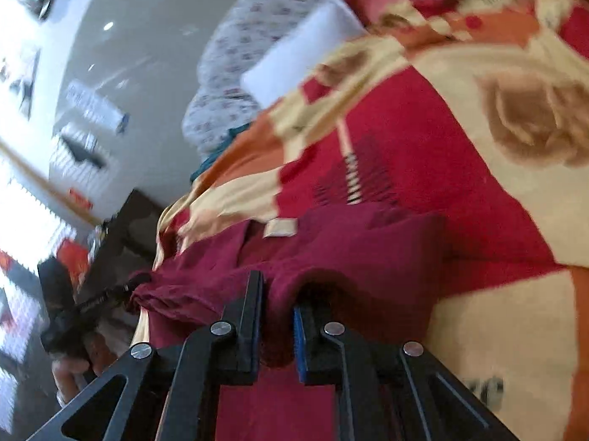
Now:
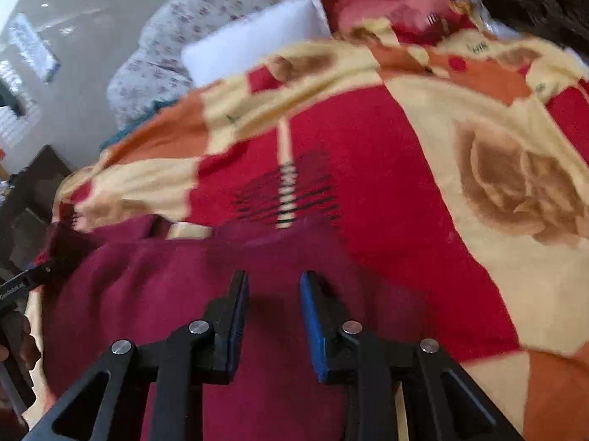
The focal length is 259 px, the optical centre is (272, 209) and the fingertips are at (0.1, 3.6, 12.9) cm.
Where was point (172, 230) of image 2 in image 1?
[266, 229]
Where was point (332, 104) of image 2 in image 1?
[375, 94]
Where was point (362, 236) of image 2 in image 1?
[414, 197]
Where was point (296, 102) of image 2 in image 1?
[346, 100]
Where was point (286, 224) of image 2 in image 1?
[356, 201]
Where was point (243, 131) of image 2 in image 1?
[310, 136]
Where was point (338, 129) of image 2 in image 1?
[382, 114]
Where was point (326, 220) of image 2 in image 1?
[384, 191]
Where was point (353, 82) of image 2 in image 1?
[387, 69]
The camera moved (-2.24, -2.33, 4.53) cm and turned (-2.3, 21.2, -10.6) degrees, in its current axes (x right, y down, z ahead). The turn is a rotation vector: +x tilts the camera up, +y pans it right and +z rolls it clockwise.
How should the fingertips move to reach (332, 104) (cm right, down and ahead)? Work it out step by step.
Same point in image 1: (375, 94)
Lens distortion: too large to triangulate
Depth ≈ 25.2 cm
Right of the camera ≈ 6.4 cm
Down from the camera ≈ -11.1 cm
Offset = (right, down, depth) - fingertips = (6.4, -11.1, 25.2) - (0.1, 3.6, 12.9) = (6.3, -14.7, 12.3) cm
Between the fingers? no
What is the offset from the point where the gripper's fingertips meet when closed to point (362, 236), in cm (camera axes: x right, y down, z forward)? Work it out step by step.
Same point in image 1: (414, 197)
Lens distortion: too large to triangulate
Depth ≈ 16.9 cm
Right of the camera ≈ 6.2 cm
Down from the camera ≈ 1.8 cm
Offset = (right, down, depth) - fingertips = (6.2, 1.8, 16.9) - (0.1, 3.6, 12.9) = (6.1, -1.8, 4.0) cm
Between the fingers? no
